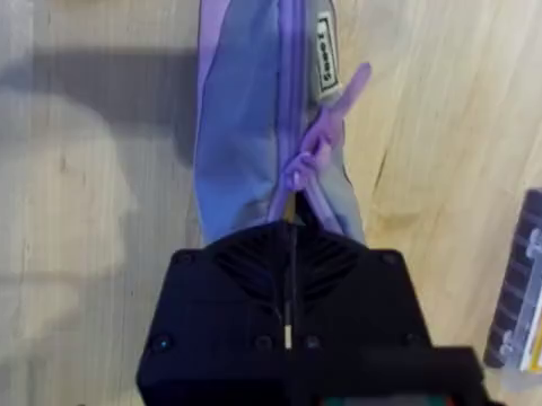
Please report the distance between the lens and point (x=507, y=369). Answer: Looking through the camera, point (x=507, y=369) is about 38.7 centimetres away.
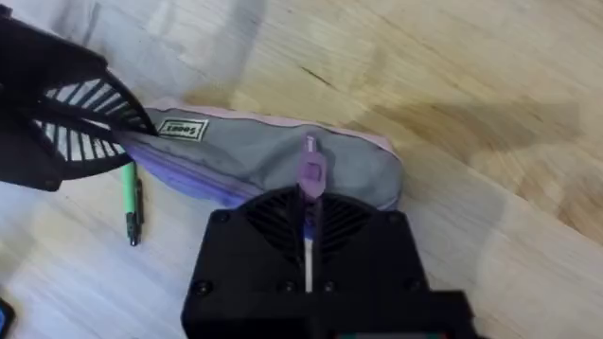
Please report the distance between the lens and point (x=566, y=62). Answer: Looking through the camera, point (x=566, y=62) is about 25.1 centimetres away.
